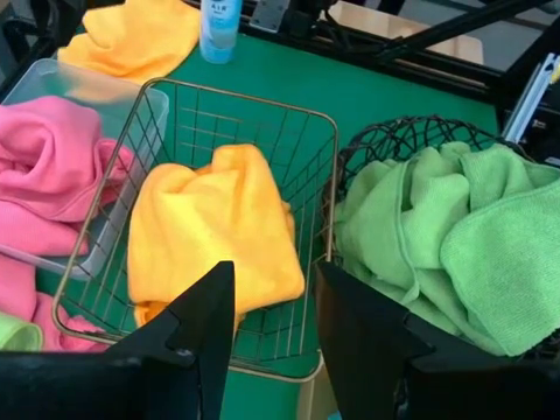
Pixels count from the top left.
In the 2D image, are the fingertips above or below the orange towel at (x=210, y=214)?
The fingertips appear below the orange towel at (x=210, y=214) in the 2D image.

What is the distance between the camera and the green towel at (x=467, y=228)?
330 millimeters or so.

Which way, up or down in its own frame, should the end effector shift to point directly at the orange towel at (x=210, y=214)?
The gripper should go down.

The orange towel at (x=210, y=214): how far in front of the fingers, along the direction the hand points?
Approximately 250 millimeters.

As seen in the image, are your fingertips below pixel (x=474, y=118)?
Yes.

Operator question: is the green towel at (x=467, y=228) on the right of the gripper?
yes

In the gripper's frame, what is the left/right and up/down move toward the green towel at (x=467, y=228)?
Go 199 millimeters to the right and 69 millimeters down.

